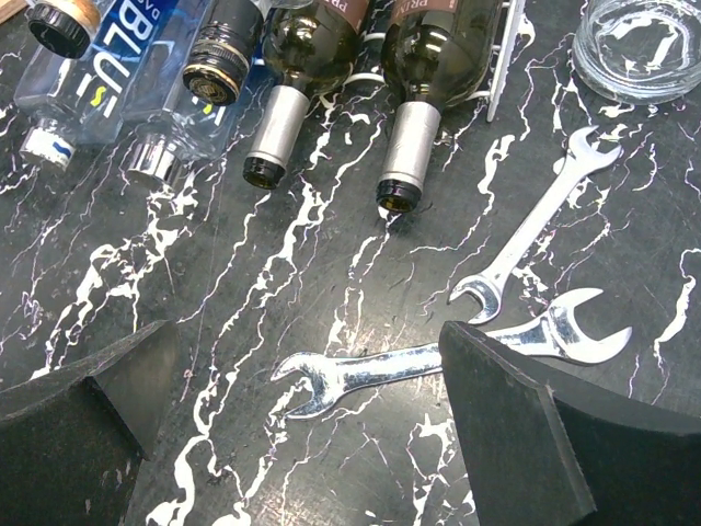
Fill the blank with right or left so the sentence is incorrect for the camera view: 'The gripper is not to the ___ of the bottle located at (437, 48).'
left
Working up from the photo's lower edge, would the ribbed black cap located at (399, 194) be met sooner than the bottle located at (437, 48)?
yes
